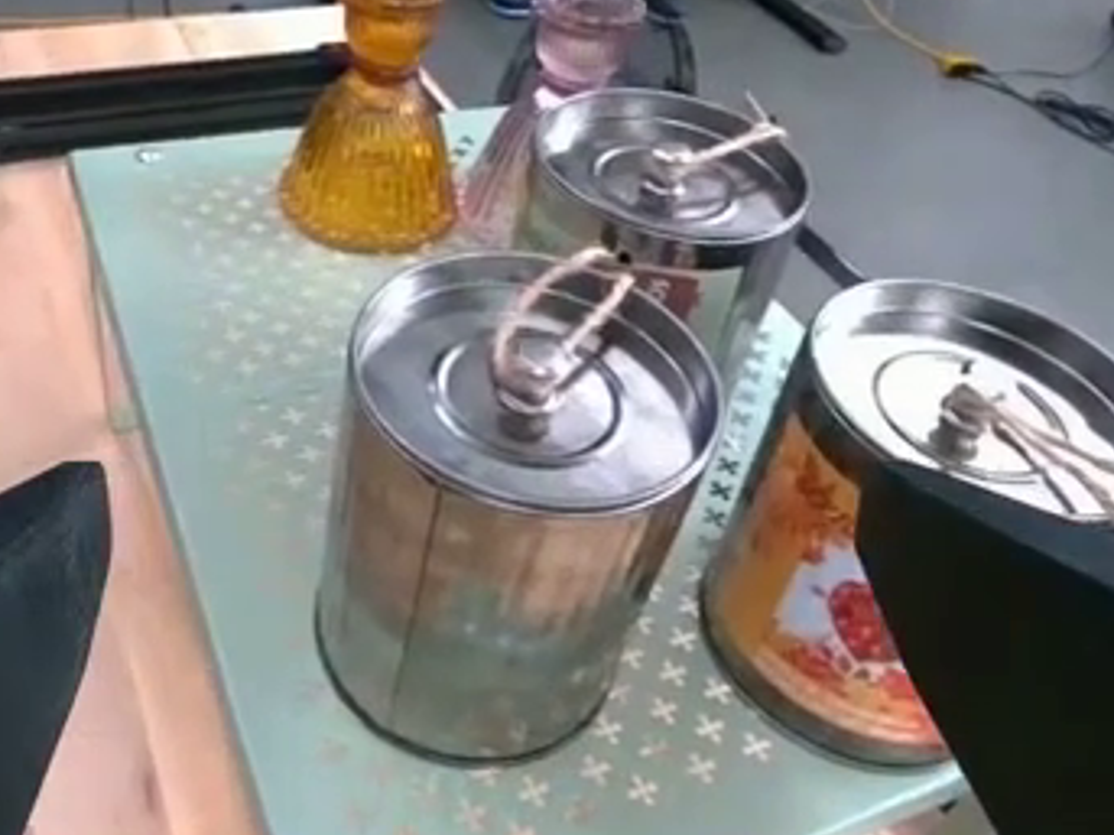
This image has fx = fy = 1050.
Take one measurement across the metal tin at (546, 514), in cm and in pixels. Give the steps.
Physical size ≈ 6.9 cm
Edges: (335, 488), (676, 531)
Apparent size = √((676 - 335)² + (531 - 488)²) = 344 px
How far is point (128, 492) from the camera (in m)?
0.475
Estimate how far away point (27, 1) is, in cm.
265.6
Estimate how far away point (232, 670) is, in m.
0.248
